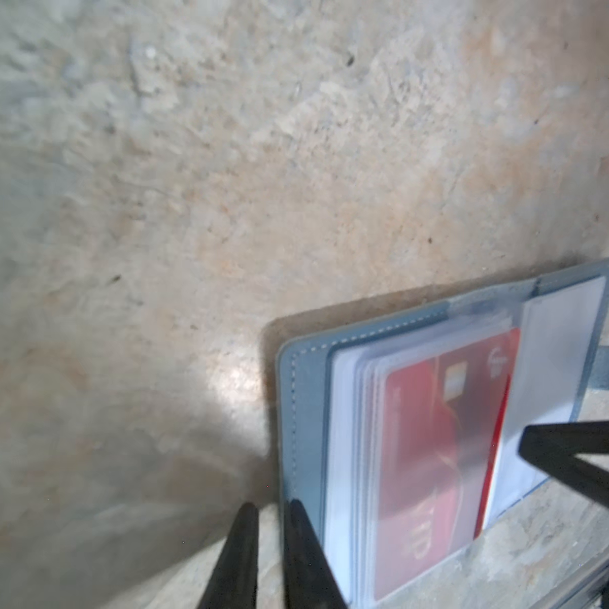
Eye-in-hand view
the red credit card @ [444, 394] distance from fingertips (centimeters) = 6.2
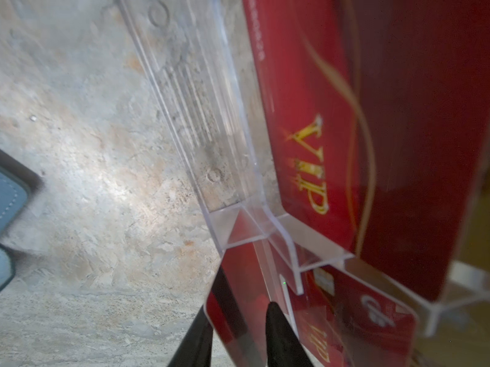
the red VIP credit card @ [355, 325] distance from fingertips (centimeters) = 4.9
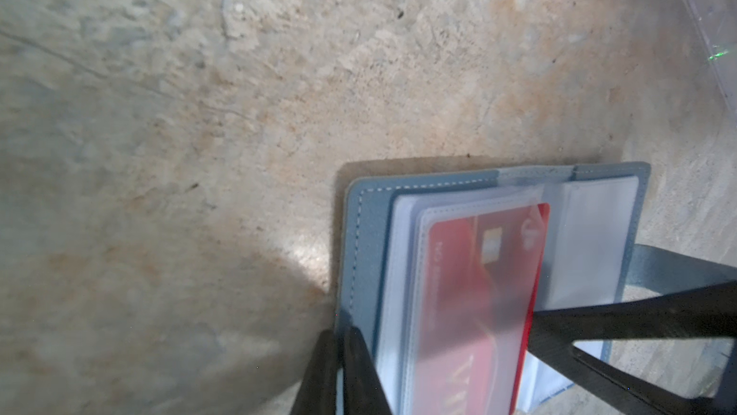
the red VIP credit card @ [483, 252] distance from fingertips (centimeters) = 5.4
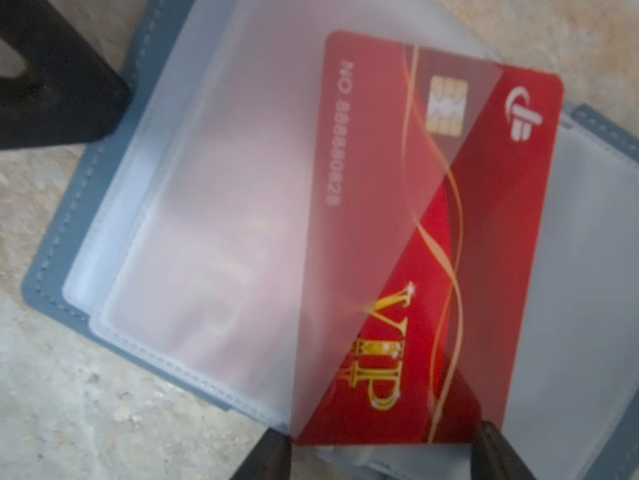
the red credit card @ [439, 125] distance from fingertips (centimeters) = 7.5
